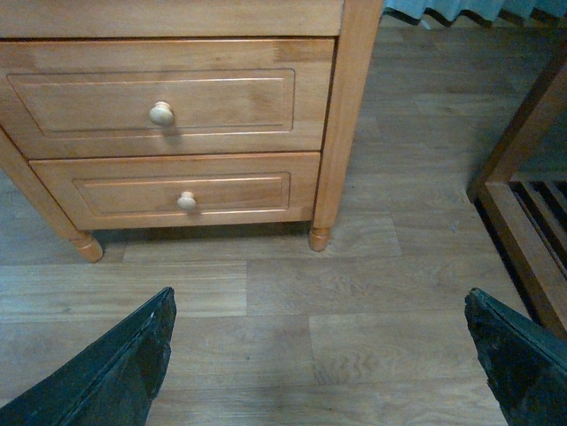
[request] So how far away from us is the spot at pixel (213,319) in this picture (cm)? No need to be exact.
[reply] About 58 cm.
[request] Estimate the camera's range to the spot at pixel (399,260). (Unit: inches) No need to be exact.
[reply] It's roughly 26 in from the lens.
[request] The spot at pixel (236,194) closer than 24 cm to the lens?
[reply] no
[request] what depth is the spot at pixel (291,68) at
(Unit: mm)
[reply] It's about 368 mm away.
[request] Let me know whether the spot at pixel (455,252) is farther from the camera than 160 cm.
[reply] no
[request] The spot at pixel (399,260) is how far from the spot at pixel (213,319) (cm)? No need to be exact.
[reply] Roughly 35 cm in a straight line.
